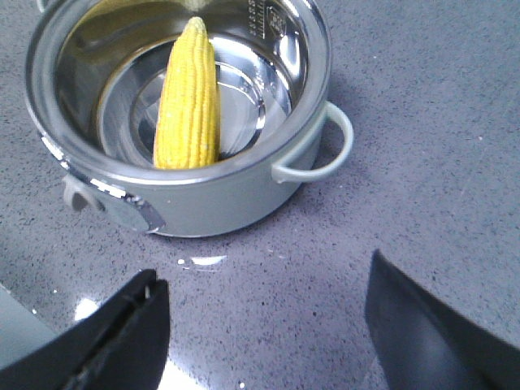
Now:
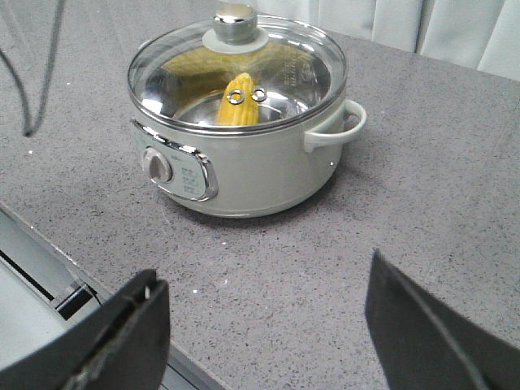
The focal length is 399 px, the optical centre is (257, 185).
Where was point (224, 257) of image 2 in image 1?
[182, 281]
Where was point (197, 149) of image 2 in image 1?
[131, 193]
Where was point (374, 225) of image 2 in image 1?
[353, 232]
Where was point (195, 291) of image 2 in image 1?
hidden
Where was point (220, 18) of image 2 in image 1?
out of view
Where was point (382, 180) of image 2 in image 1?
[366, 167]
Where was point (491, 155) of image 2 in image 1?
[498, 127]
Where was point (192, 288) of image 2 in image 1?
hidden
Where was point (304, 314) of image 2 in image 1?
[271, 353]
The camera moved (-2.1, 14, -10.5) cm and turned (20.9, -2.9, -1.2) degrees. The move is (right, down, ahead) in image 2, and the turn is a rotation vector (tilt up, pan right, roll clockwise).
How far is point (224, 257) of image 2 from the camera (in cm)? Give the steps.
In image 1: (182, 281)
Lens distortion: small
With the camera's turn undone = (182, 281) rotated by (-20.9, 2.9, 1.2) degrees = (188, 455)
Parallax in y = 455 − 257 = 198 px
Pixels from centre = 455 − 185 = 270 px
Depth = (focal length × move down − pixels from centre × move ahead) ÷ parallax = (399 × 14 − 270 × (-10.5)) ÷ 198 = (5586 − (-2835)) ÷ 198 = 8421 ÷ 198 = 42.5 cm
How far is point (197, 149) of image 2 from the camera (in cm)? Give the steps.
In image 1: (131, 193)
Lens distortion: small
With the camera's turn undone = (131, 193) rotated by (-20.9, 2.9, 1.2) degrees = (143, 343)
Parallax in y = 343 − 149 = 194 px
Pixels from centre = 343 − 185 = 158 px
Depth = (focal length × move down − pixels from centre × move ahead) ÷ parallax = (399 × 14 − 158 × (-10.5)) ÷ 194 = (5586 − (-1659)) ÷ 194 = 7245 ÷ 194 = 37.3 cm
